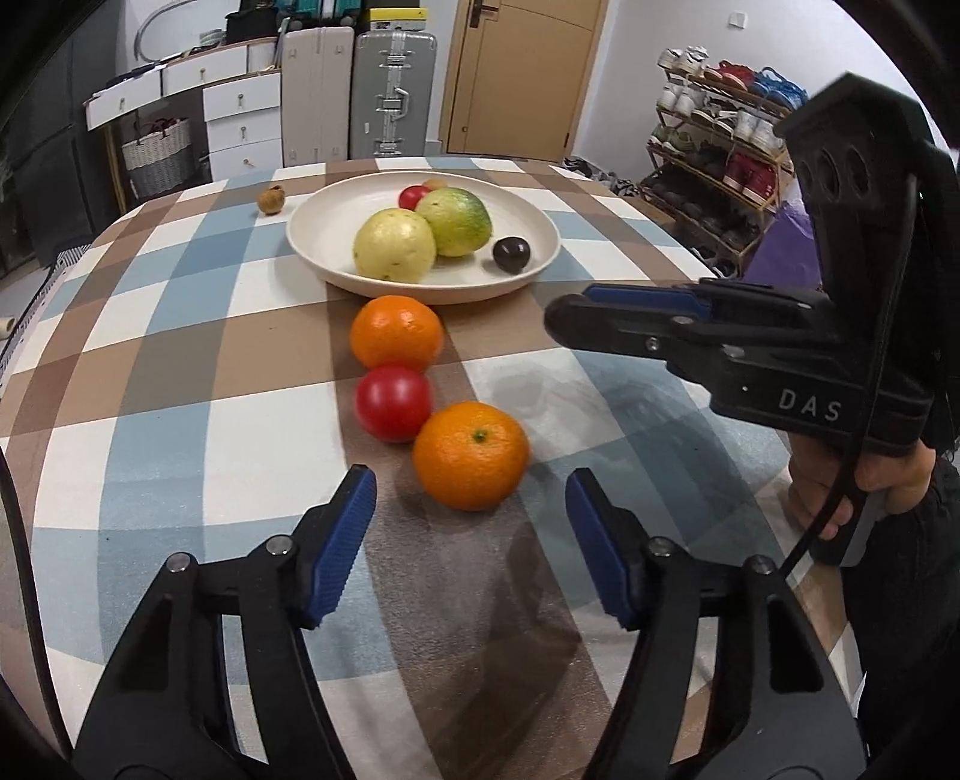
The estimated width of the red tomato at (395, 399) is 30 mm.
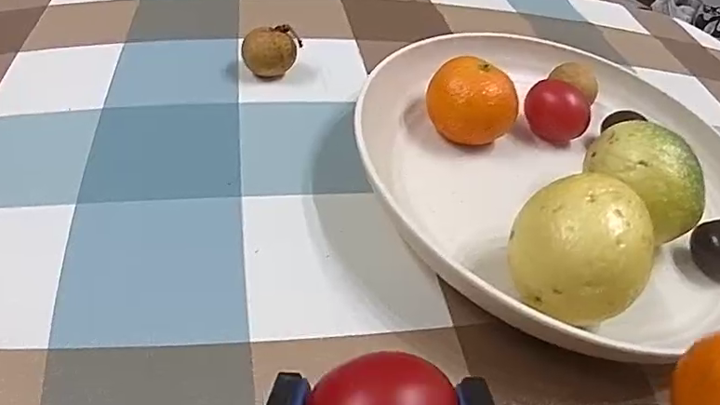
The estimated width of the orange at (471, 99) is 39 mm.
